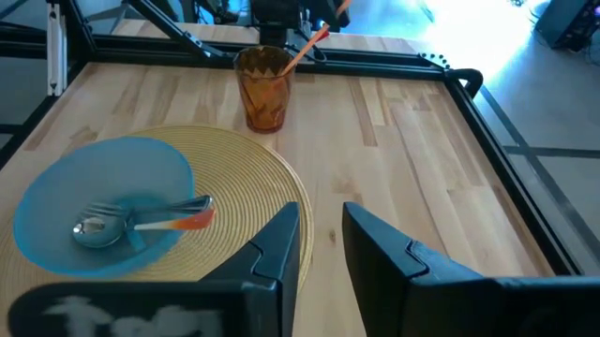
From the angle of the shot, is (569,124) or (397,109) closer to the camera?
(397,109)

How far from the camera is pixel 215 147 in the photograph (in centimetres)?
46.2

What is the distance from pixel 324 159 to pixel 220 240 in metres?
0.195

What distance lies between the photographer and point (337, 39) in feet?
2.287

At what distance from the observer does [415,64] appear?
0.655 meters

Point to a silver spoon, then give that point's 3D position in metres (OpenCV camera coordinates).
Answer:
(97, 231), at (-0.226, 0.073, 0.340)

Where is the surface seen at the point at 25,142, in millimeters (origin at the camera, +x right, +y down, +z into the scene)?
(-398, -35, 441)

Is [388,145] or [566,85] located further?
[566,85]

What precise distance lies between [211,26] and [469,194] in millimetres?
644

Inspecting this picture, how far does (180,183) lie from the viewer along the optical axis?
355mm

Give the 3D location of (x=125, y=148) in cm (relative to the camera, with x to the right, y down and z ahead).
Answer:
(-21.1, -2.2, 36.9)

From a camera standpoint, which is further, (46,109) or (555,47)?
(555,47)

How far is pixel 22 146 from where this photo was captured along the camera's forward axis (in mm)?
435

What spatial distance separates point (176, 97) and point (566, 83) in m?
2.979

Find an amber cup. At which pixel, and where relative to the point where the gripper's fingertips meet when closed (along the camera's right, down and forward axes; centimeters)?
(263,86), offset (-5.8, -12.8, 30.8)

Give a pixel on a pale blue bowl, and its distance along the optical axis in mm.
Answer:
(112, 168), 371 mm

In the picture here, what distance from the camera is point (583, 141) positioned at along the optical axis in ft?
6.232

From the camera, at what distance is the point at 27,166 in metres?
0.414

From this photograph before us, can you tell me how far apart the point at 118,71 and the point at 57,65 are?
0.300ft

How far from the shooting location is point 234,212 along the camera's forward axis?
393mm
